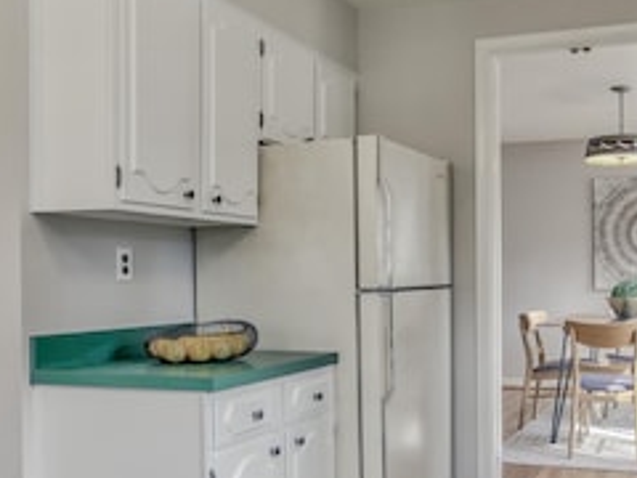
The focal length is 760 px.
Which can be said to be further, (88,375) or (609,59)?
(609,59)

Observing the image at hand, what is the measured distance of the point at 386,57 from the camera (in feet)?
12.3

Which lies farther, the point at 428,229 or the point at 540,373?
the point at 540,373

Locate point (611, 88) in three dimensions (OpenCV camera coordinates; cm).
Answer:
(208, -106, 517)

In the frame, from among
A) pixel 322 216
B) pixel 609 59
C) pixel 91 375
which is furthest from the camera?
pixel 609 59

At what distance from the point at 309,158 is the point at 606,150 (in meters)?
3.31

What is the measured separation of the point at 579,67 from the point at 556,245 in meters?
2.81

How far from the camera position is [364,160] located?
2.79m

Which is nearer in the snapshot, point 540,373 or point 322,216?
point 322,216

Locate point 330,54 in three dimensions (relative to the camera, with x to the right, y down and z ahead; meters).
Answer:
(0.08, -0.83, 3.55)

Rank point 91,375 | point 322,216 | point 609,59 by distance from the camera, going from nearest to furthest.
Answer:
point 91,375 → point 322,216 → point 609,59

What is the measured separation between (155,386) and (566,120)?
199 inches

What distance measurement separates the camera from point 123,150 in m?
2.33

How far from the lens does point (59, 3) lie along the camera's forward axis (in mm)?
2419

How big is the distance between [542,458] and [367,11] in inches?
106

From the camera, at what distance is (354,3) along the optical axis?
3.75 metres

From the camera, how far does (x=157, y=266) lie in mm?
2896

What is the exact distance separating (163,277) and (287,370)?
0.66 m

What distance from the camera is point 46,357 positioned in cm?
242

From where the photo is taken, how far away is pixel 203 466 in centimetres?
217

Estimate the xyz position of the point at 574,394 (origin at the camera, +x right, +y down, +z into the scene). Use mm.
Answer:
(1608, 971, 4525)

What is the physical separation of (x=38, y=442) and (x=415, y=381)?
138 centimetres

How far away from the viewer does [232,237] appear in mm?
3019
